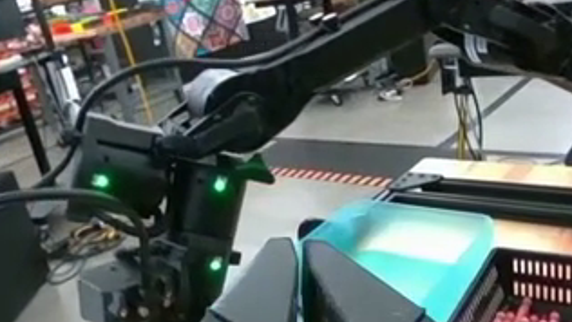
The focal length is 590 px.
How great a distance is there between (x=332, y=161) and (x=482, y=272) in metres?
2.923

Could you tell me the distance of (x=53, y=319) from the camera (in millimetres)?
2410

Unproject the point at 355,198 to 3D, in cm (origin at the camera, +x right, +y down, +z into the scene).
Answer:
(34.1, 18.6, 296.6)

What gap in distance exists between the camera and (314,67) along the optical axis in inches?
17.34

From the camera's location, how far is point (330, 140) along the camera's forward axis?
3845 millimetres

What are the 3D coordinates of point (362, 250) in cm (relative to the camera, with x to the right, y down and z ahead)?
(9.7, 11.5, 76.0)

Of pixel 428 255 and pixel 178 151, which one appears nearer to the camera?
pixel 178 151

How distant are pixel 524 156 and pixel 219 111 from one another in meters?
2.904

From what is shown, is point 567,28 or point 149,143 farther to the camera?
point 567,28

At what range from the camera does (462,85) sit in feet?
4.012

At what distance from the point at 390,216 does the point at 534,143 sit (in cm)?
269.1

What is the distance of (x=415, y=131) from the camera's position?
144.21 inches

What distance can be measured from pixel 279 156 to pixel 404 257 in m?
3.042

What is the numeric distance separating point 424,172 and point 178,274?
0.645 meters

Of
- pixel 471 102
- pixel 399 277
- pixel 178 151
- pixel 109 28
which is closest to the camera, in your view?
pixel 178 151

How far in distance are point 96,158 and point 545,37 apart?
14.33 inches

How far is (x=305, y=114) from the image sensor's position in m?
4.496

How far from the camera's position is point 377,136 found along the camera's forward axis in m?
3.735

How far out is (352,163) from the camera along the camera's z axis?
133.71 inches

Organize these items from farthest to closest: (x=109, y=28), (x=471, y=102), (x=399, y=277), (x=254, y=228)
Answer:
(x=109, y=28) > (x=254, y=228) > (x=471, y=102) > (x=399, y=277)

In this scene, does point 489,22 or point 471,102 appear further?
point 471,102

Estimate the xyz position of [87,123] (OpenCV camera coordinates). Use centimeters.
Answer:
(-14.0, -2.6, 40.5)

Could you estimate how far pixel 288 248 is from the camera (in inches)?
3.99
